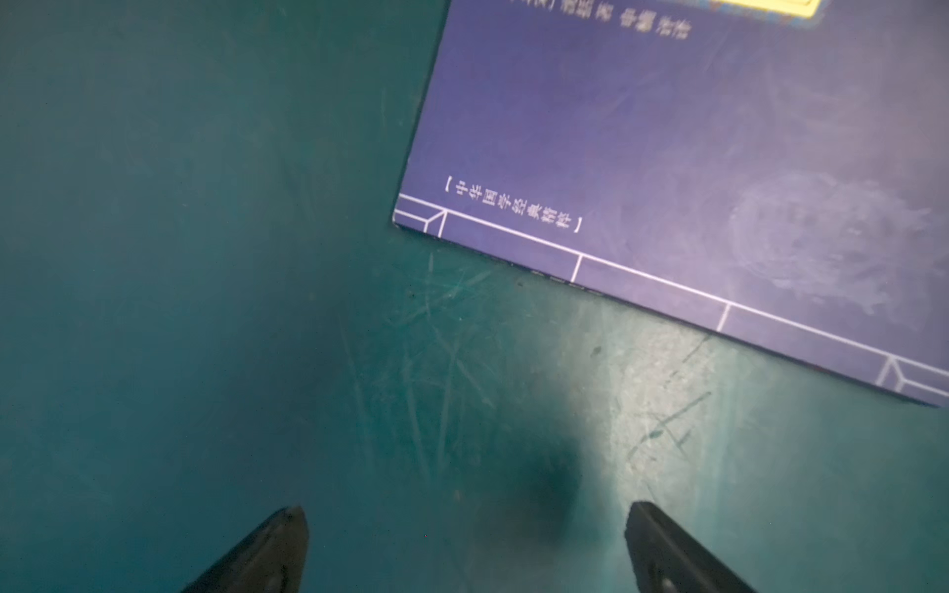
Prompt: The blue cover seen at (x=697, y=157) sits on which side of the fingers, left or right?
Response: Right

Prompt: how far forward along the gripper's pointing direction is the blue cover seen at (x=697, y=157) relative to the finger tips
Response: Approximately 60 mm

